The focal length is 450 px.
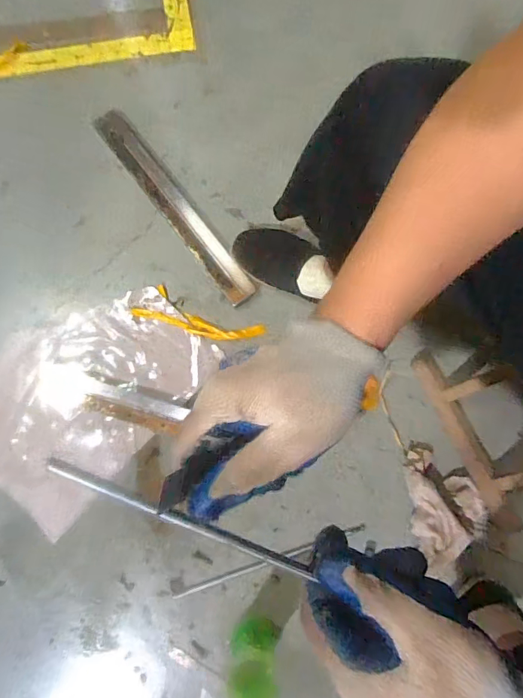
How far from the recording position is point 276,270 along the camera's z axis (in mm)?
800

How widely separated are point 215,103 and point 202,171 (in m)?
0.160

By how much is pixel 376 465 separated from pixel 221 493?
0.593 m

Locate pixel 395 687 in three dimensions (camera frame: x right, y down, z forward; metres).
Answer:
(0.070, 0.178, 0.238)

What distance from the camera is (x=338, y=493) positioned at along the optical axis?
30.48 inches

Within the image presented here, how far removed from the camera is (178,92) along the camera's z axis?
0.893 meters

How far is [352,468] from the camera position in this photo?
78.4 centimetres

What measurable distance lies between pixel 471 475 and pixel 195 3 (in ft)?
3.443

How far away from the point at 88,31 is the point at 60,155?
28.5cm

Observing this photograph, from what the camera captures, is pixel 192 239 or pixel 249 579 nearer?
pixel 249 579

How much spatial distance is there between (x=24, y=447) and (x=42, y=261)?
12.93 inches

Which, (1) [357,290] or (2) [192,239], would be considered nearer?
(1) [357,290]

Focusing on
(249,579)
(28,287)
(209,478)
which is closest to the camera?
(209,478)

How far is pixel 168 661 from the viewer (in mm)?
704

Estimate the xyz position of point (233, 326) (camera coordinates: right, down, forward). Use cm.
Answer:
(-4.9, -3.9, 79.3)

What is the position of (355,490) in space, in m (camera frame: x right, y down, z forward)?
(0.161, 0.243, 0.776)

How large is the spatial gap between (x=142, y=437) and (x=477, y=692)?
62.0 centimetres

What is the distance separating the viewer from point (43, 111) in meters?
0.861

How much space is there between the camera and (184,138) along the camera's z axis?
865 millimetres

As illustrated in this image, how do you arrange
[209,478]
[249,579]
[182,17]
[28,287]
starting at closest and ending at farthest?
[209,478] < [249,579] < [28,287] < [182,17]

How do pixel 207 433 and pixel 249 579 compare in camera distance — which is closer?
pixel 207 433

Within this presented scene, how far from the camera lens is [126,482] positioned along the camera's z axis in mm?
725

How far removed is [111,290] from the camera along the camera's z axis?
81.6 centimetres
